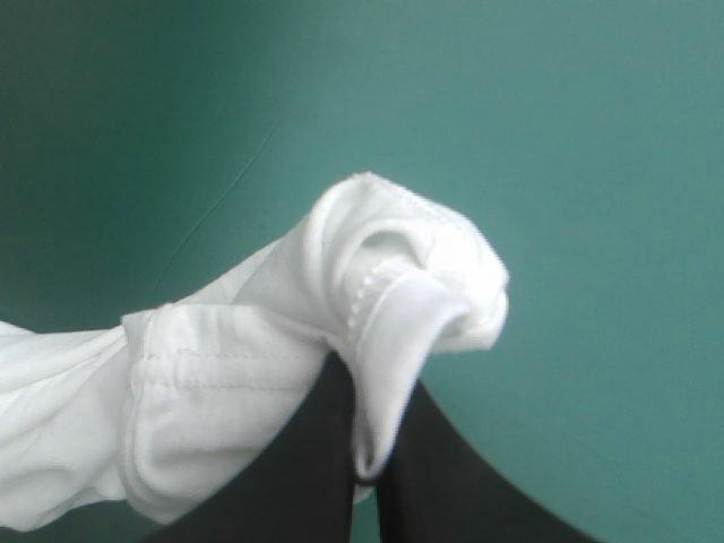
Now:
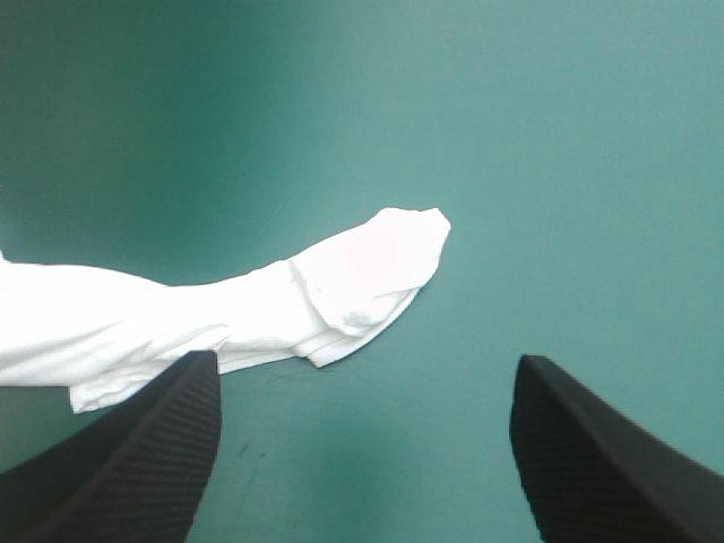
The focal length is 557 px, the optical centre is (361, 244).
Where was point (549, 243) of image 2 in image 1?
[707, 267]
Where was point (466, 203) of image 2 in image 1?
[568, 185]
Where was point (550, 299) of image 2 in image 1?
[705, 368]
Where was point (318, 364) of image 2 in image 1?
hidden
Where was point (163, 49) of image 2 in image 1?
out of view
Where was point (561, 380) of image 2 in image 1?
on the gripper
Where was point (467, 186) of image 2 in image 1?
[571, 154]
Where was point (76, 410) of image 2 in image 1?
out of view
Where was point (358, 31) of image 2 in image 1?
out of view
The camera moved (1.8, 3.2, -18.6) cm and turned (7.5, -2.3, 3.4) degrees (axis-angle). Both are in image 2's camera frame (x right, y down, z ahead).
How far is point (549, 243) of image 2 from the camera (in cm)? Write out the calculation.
In image 1: (707, 267)
Lens distortion: small
Corrected for the turn = (707, 267) rotated by (-7.5, 2.3, -3.4) degrees = (746, 320)
Parallax in x = 746 − 549 = 197 px
Pixels from centre = 746 − 361 = 385 px
Depth = (focal length × move right − pixels from centre × move ahead) / parallax = (557 × 1.8 − 385 × (-18.6)) / 197 = (1002.6 − (-7161)) / 197 = 8163.6 / 197 = 41.4 cm
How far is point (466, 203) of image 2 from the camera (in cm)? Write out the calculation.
In image 1: (568, 185)
Lens distortion: small
Corrected for the turn = (568, 185) rotated by (-7.5, 2.3, -3.4) degrees = (591, 245)
Parallax in x = 591 − 466 = 125 px
Pixels from centre = 591 − 361 = 230 px
Depth = (focal length × move right − pixels from centre × move ahead) / parallax = (557 × 1.8 − 230 × (-18.6)) / 125 = (1002.6 − (-4278)) / 125 = 5280.6 / 125 = 42.2 cm
